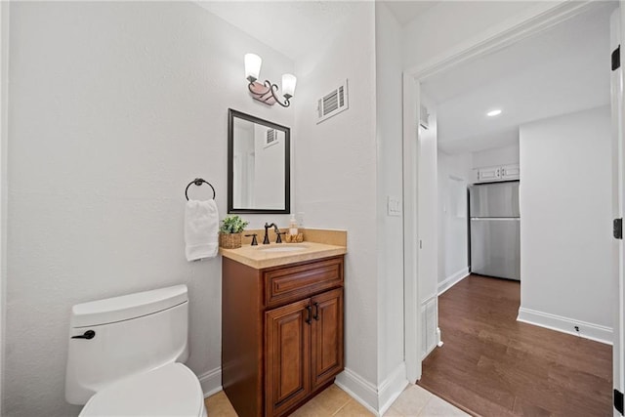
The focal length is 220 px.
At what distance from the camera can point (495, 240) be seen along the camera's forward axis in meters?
4.15

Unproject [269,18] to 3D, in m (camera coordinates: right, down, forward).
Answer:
(-0.31, -1.36, 1.60)

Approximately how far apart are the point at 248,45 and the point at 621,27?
6.71 feet

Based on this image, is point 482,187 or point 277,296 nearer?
point 277,296

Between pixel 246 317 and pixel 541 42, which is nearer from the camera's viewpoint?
pixel 246 317

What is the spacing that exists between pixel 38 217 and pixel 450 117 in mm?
3547

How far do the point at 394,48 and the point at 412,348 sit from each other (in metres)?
2.08

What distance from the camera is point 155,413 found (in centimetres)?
82

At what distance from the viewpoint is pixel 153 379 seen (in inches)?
39.7

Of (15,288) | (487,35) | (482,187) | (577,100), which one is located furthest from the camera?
(482,187)

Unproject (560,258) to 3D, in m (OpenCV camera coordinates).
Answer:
(2.73, 0.55, 2.47)

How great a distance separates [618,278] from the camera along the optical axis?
3.35 feet

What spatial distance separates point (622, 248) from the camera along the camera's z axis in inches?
38.9

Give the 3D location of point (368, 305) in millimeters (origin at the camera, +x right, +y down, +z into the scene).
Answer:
(348, 599, 1391)

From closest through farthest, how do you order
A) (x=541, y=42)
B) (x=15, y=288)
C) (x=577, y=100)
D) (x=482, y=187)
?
(x=15, y=288) < (x=541, y=42) < (x=577, y=100) < (x=482, y=187)

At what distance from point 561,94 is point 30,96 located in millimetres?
3772

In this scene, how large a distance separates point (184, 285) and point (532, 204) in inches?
143

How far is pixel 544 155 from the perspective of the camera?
8.49ft

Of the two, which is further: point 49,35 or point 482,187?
point 482,187

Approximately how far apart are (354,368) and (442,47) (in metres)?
2.13

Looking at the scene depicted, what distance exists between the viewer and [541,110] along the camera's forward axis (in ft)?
7.91

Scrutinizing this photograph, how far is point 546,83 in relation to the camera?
1.95m

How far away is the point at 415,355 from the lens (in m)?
1.56
